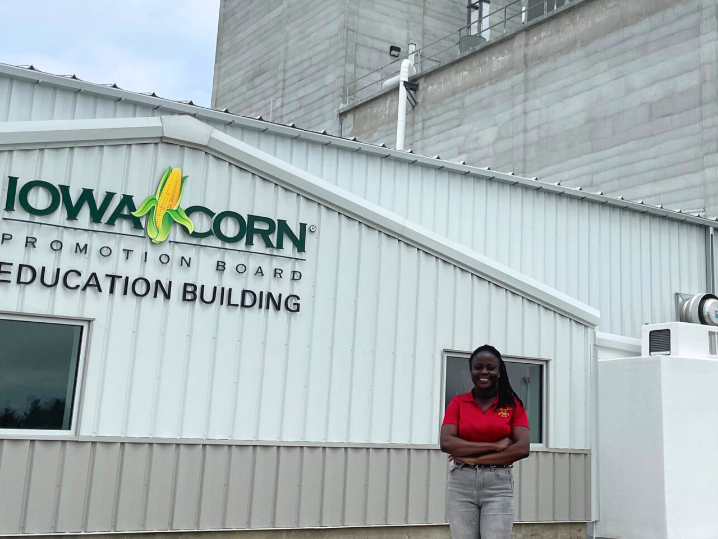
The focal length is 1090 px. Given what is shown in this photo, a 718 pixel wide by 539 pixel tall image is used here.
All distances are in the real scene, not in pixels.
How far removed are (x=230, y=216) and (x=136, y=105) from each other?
3.15 meters

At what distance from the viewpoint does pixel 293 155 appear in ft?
59.4

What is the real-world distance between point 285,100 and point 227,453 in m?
25.7

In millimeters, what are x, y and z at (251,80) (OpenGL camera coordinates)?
(-3976, 7044, -40770)

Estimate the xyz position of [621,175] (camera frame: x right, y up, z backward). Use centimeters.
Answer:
(627, 223, -2546)

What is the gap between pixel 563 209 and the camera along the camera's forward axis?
21.0m

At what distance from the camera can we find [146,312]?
13.9 metres

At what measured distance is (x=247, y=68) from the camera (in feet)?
135

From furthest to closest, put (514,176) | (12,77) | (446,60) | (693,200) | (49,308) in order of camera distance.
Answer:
(446,60)
(693,200)
(514,176)
(12,77)
(49,308)

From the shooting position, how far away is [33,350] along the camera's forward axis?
13.4 meters

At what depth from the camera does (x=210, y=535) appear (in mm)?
13861

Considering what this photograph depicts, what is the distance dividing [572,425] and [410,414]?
9.14 ft

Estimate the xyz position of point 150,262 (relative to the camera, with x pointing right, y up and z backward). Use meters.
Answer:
(-2.57, 0.11, -14.01)

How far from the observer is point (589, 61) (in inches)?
1056

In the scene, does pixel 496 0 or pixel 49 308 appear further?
pixel 496 0

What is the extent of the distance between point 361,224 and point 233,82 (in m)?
27.9

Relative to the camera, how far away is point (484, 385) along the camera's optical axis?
7.03 m

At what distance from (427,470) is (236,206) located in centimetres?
450

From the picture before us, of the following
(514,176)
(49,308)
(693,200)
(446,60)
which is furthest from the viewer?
(446,60)

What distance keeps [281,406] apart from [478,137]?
17.1m

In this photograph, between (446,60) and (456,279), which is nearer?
(456,279)

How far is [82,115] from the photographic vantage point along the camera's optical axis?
1630 centimetres
